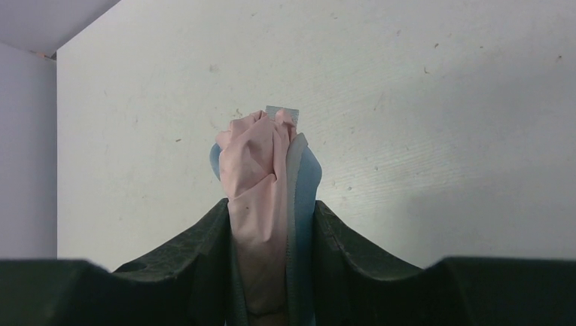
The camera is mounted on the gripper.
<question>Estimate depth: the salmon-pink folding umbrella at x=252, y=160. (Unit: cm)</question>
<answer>11.3 centimetres.</answer>
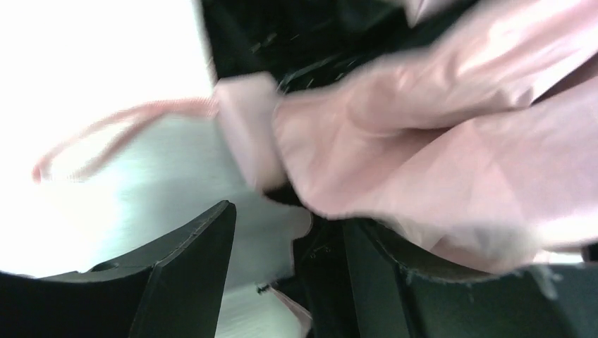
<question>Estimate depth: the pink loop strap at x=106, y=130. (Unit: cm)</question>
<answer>12.6 centimetres.</answer>
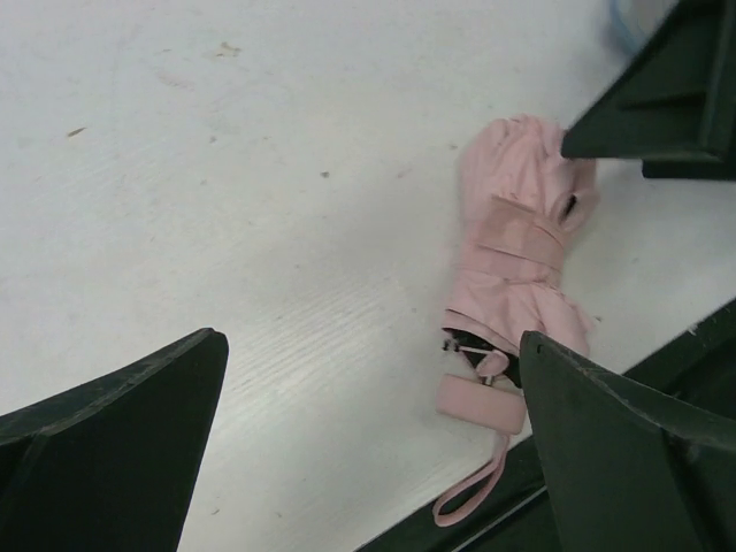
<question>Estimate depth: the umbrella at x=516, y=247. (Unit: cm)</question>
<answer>28.6 centimetres.</answer>
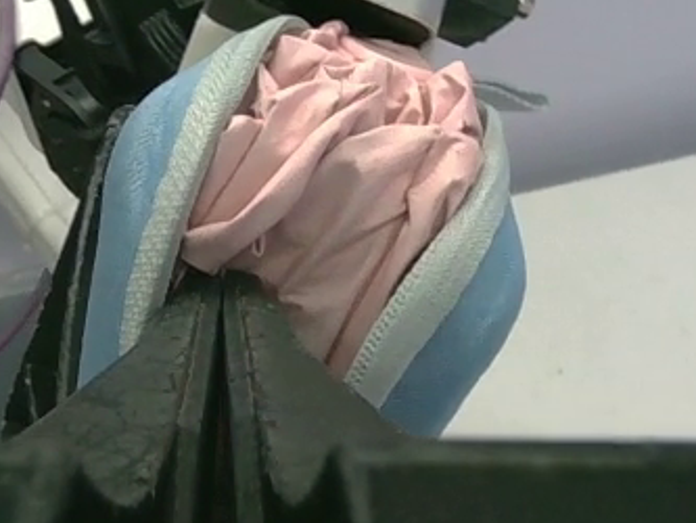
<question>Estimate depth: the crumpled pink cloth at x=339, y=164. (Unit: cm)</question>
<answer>12.7 centimetres.</answer>
